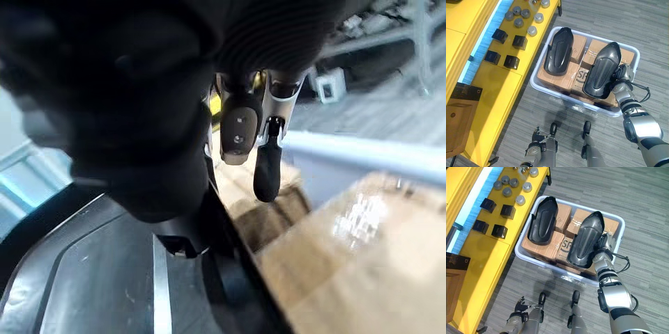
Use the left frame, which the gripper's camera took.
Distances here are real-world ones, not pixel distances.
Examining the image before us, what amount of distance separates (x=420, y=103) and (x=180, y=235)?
1.318 metres

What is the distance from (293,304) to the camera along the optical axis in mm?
96

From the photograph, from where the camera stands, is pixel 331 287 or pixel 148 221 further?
pixel 331 287

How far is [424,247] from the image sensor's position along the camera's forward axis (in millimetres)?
88

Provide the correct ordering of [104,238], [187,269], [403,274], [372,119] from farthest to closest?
[372,119] → [104,238] → [187,269] → [403,274]

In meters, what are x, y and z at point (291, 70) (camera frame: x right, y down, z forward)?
(0.023, -0.032, 0.063)

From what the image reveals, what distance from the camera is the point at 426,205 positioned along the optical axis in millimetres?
99

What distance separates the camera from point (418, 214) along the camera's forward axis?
9.8cm

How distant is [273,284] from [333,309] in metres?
0.027

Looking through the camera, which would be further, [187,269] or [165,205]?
[187,269]

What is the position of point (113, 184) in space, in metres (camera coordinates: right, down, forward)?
(-0.026, 0.002, 0.053)

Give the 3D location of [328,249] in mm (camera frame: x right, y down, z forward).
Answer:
(57, 38, 107)

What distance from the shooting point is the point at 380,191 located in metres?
0.116

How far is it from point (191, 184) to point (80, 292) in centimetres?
14.6

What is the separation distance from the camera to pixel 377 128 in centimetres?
93.9

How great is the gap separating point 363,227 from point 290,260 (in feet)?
0.137

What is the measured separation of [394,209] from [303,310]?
69 millimetres

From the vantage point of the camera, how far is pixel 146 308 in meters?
0.118

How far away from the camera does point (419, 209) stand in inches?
3.91

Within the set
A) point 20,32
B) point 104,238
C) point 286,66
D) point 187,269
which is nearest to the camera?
point 20,32

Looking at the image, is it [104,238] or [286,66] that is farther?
[104,238]

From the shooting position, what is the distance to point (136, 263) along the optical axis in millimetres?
148
